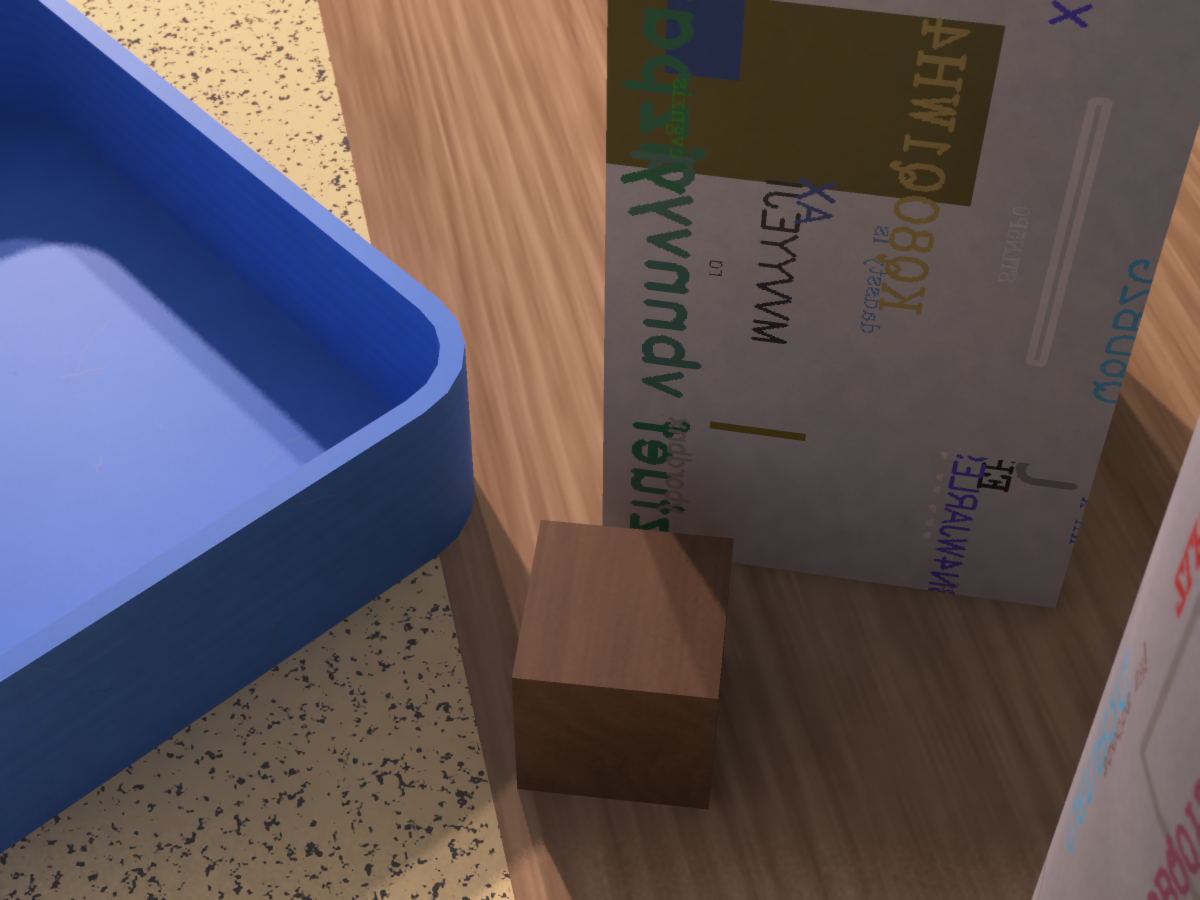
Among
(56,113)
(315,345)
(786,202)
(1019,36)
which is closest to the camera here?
(1019,36)

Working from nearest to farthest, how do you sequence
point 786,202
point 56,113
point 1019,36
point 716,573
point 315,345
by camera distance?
point 1019,36 → point 786,202 → point 716,573 → point 315,345 → point 56,113

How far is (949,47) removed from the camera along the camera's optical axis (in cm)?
23.5

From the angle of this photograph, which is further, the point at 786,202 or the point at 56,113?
the point at 56,113

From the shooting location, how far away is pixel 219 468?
326 mm

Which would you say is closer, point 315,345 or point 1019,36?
point 1019,36

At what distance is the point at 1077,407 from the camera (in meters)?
0.276

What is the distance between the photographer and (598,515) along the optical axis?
323 mm

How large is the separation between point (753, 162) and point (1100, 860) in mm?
122

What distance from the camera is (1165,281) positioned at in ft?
1.189

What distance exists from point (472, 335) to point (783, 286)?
96 millimetres

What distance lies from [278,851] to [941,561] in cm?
11.2

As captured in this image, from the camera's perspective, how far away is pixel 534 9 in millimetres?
419

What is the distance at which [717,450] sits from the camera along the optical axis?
0.972ft

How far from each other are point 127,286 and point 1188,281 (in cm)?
19.8

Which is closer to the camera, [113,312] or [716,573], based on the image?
[716,573]

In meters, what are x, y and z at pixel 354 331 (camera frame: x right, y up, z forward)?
(-0.042, 0.020, 0.331)

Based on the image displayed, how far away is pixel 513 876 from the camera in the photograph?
27.8cm

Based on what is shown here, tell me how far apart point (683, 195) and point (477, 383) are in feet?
0.305

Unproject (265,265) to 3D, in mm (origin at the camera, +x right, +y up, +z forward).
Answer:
(-60, 33, 345)

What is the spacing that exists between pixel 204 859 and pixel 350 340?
96 millimetres

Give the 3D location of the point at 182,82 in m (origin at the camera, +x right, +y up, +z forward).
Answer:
(-0.087, 0.077, 0.402)

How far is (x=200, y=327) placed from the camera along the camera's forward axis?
1.144 feet
